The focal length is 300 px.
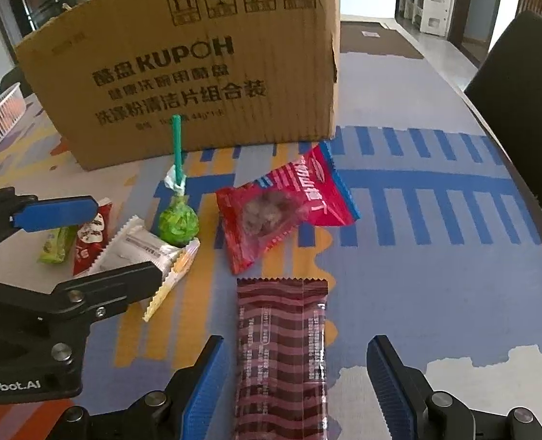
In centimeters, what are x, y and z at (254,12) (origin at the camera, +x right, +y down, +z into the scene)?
(-1.2, -11.9, 13.9)

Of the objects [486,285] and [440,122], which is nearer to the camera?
[486,285]

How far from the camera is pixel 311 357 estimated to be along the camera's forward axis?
0.123m

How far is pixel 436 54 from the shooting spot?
84.69 inches

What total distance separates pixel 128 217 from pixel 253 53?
0.141 meters

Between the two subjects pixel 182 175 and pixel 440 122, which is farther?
pixel 440 122

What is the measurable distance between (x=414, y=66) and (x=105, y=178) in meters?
0.370

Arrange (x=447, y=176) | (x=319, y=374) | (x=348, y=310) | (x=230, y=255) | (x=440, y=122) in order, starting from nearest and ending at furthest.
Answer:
1. (x=319, y=374)
2. (x=348, y=310)
3. (x=230, y=255)
4. (x=447, y=176)
5. (x=440, y=122)

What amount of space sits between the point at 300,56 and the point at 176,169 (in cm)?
9.9

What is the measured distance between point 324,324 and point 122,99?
0.202 metres

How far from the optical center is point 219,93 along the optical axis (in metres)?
0.188

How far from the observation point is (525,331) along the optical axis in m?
0.114

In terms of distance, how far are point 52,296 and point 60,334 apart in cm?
1.8

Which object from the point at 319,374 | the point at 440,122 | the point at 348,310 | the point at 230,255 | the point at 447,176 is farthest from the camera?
the point at 440,122

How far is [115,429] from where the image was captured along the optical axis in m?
0.060

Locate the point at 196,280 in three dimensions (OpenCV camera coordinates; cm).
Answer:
(-4.3, 3.4, 16.4)

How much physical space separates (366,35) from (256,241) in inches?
16.67

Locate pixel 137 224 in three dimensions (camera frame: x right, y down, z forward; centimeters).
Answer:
(-8.3, 0.1, 17.1)

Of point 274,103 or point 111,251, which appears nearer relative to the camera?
point 111,251

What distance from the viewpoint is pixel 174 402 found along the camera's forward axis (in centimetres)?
7.1

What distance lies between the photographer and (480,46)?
7.538ft

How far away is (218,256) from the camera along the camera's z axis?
0.562ft

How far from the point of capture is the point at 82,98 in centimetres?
18.1
